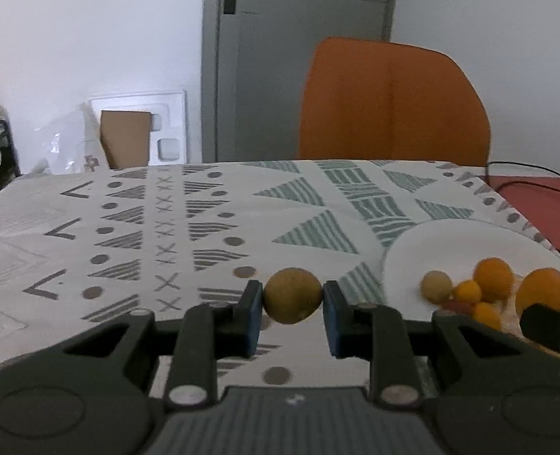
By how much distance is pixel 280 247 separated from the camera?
33.2cm

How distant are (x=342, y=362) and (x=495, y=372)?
0.185 metres

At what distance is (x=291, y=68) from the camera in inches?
60.97

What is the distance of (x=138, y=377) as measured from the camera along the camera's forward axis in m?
0.076

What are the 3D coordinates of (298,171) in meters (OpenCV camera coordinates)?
(0.024, -0.073, 0.469)

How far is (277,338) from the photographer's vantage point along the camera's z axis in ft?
0.823

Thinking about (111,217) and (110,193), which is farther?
(110,193)

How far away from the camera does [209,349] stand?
0.080 meters

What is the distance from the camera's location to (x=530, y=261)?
28.9 centimetres

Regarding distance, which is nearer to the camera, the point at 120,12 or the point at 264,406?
the point at 264,406

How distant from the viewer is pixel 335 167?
48.9 cm

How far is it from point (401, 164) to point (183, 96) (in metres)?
1.278

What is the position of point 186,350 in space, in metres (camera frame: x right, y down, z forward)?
(-0.022, 0.028, 0.078)

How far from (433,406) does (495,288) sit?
259mm

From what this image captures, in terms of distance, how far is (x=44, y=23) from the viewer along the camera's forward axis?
46.00 inches

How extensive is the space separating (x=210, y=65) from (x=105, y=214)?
4.328 ft

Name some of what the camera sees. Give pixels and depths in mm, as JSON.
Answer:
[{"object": "small round brownish-yellow fruit", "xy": [292, 295], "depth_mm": 138}, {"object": "bench", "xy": [31, 248], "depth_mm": 303}]

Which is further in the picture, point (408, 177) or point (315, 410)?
point (408, 177)
